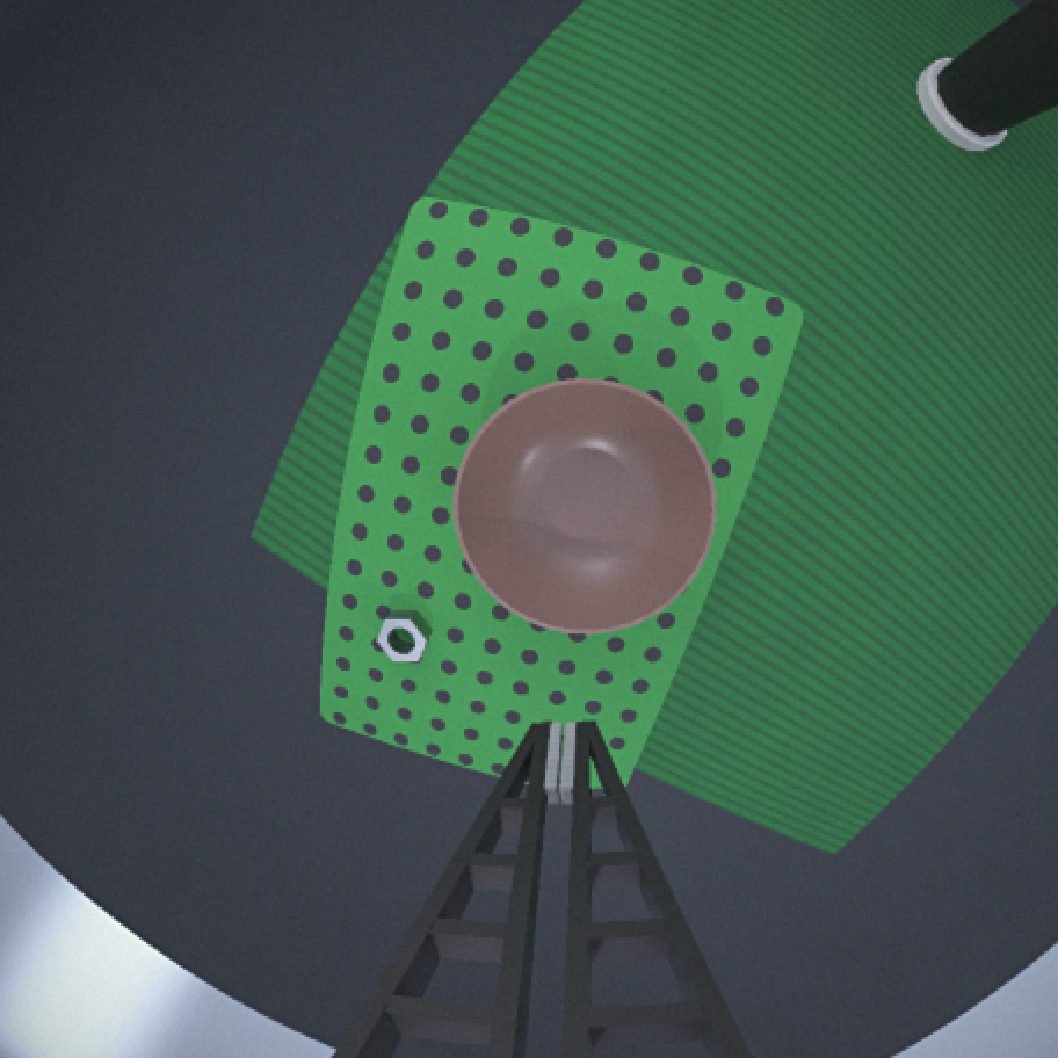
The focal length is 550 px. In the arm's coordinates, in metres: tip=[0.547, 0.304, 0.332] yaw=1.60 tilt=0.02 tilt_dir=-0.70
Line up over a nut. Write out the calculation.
Nut: pixel (397, 643)
Spot straight below the gripper: (590, 476)
Offset right in the image ≈ -0.171 m
Offset up in the image ≈ -0.131 m
Image right, in the arm's axes = (cos(yaw), sin(yaw)) = (cos(1.60), sin(1.60)) = (-0.029, 1.000)
Image up, in the arm's axes = (-sin(yaw), cos(yaw)) = (-1.000, -0.029)
Move = offset right × image right + offset up × image up = -0.171 × (-0.029, 1.000) + (-0.131) × (-1.000, -0.029) = (0.136, -0.167) m
Target = tip + move = (0.547, 0.304) + (0.136, -0.167) = (0.683, 0.137) m
Distance to move = √(0.136² + (-0.167)²) = 0.215 m
Lined up already (within 0.02 m)? 0.215 ≥ 0.02, so no
